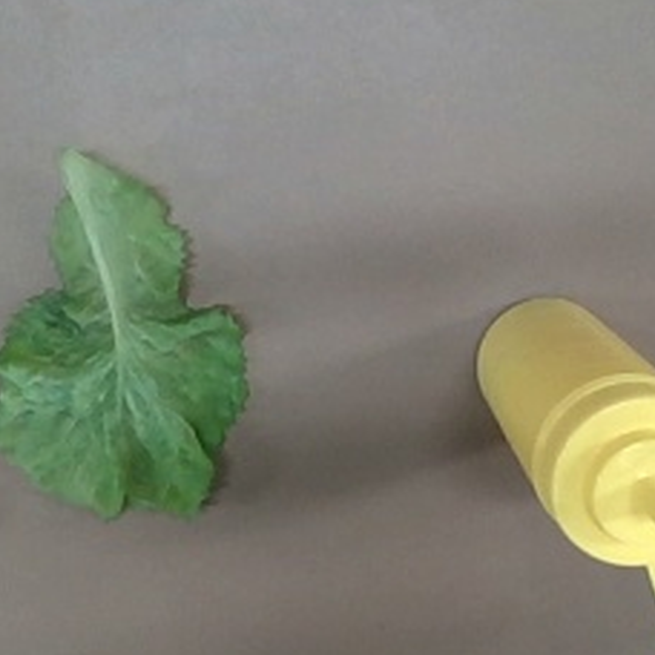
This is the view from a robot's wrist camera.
Input: Tapping the yellow bottle seen at (x=624, y=461) on its left side as the camera sees it: will that move the yellow bottle seen at (x=624, y=461) away from the leaf seen at (x=122, y=383)?
Output: yes
Input: If the leaf seen at (x=122, y=383) tows the yellow bottle seen at (x=624, y=461) behind it, which way is the pair heading in the image, left or right?
Output: left
